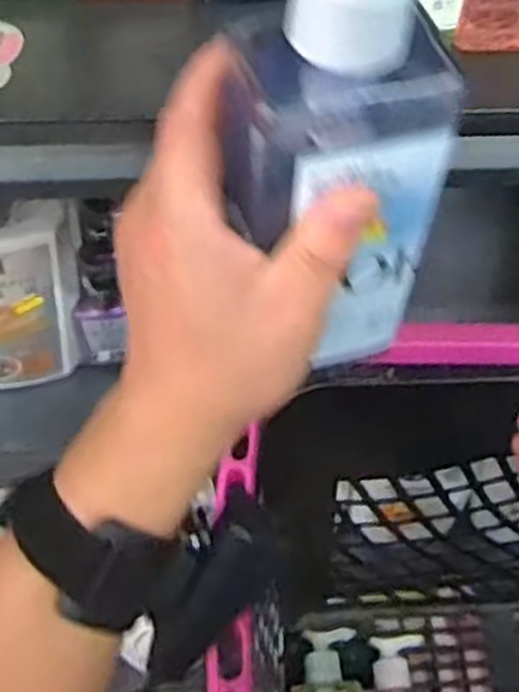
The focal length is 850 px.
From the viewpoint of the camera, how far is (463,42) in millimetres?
445

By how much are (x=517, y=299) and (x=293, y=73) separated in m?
0.666

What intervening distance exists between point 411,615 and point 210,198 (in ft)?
2.701

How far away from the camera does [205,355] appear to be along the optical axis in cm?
29.9

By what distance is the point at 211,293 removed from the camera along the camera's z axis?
0.950 ft

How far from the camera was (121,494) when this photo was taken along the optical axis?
32.5 cm

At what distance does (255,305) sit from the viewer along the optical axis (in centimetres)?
29.5

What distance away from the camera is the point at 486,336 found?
26.53 inches

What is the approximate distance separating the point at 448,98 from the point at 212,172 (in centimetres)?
8.3

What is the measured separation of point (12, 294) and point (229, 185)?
38.1cm

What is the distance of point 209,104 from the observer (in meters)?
0.276

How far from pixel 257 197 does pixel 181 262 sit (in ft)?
0.109

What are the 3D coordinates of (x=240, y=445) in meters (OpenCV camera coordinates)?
(-0.013, 0.064, 0.614)

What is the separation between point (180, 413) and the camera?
0.309 m

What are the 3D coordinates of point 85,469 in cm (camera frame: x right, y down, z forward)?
(-6.3, 4.2, 33.2)

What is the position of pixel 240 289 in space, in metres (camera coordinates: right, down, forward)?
(-0.006, -0.020, 0.292)

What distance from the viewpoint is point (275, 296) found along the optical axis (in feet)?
0.966

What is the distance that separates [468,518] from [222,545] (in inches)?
24.46
